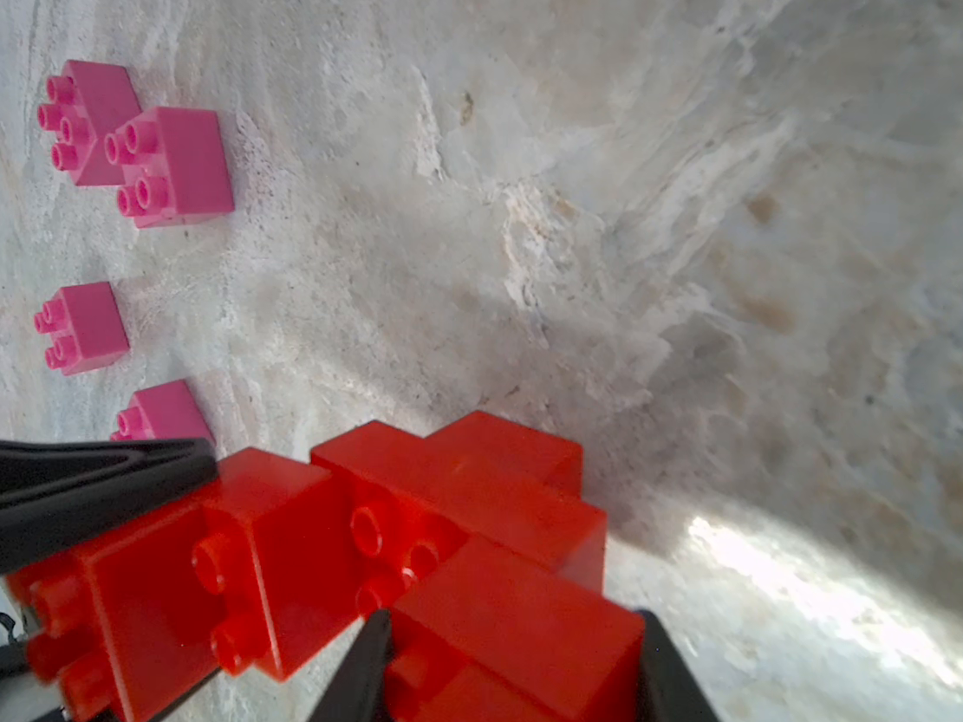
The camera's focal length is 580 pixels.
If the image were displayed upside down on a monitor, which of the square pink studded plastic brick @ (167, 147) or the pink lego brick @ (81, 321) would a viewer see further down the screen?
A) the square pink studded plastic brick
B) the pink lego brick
A
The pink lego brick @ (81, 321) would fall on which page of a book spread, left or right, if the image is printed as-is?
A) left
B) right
A
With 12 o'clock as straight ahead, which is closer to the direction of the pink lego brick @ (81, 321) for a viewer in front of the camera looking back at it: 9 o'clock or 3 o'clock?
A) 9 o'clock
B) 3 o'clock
B
